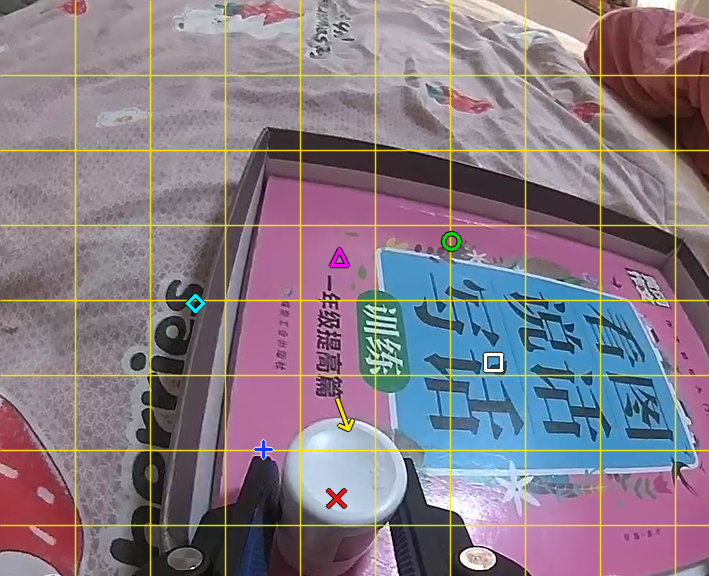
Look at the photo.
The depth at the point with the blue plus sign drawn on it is 0.137 meters.
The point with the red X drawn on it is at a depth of 0.083 meters.
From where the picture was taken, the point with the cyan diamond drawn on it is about 0.179 meters away.
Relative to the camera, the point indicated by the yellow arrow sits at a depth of 0.096 meters.
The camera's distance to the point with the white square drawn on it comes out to 0.189 meters.
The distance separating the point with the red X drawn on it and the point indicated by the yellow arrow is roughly 0.016 meters.
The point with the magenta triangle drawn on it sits 0.213 meters from the camera.
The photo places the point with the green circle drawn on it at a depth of 0.244 meters.
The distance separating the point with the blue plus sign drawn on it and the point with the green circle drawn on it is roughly 0.154 meters.
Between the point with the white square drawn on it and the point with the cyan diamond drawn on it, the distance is 0.127 meters.
